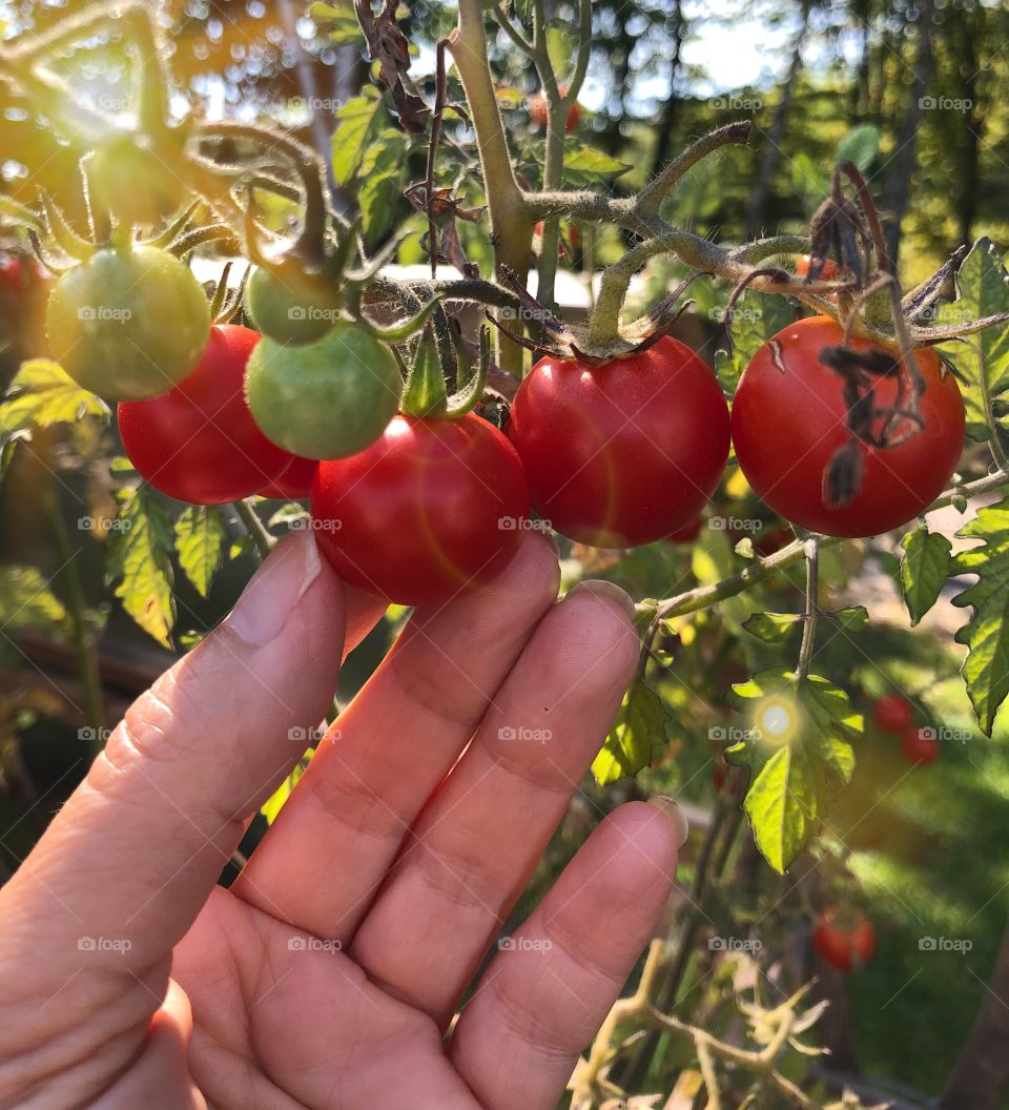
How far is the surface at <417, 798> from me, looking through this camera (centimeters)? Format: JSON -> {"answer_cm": 31.1}
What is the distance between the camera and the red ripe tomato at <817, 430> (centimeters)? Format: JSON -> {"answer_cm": 21.7}
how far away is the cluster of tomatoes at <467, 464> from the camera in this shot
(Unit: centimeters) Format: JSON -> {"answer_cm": 21.9}
